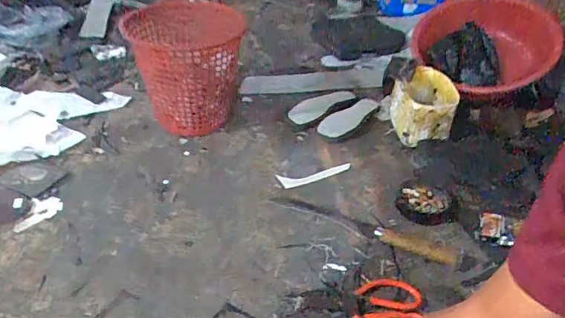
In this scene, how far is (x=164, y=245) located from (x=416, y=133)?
566 mm

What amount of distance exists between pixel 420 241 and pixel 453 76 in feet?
1.493

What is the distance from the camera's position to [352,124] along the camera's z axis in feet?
3.311

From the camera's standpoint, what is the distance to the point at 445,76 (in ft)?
3.284

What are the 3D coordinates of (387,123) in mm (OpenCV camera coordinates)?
(254, -85, 1025)

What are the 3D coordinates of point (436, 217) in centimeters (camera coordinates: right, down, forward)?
(28.2, 10.7, 78.0)

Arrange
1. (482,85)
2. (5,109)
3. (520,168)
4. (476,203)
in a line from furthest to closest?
(5,109)
(482,85)
(520,168)
(476,203)

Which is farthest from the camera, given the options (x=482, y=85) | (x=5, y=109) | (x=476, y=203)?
(x=5, y=109)

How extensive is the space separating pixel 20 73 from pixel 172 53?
67.1cm

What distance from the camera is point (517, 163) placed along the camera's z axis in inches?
34.17

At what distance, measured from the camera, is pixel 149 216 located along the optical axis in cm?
78.1

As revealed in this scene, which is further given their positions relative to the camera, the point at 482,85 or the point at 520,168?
the point at 482,85

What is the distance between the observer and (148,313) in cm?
62.7

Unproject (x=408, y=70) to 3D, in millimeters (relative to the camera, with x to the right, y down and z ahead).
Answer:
(296, -207, 998)

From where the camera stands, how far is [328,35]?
1.560 meters

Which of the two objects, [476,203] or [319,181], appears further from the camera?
[319,181]

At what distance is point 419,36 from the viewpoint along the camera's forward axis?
1.112 meters

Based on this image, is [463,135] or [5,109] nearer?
[463,135]

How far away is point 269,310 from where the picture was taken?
2.076ft

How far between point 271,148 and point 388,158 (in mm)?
260

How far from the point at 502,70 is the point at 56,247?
3.219 feet

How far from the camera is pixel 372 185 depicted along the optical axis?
0.865 metres

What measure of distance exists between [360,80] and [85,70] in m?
0.750
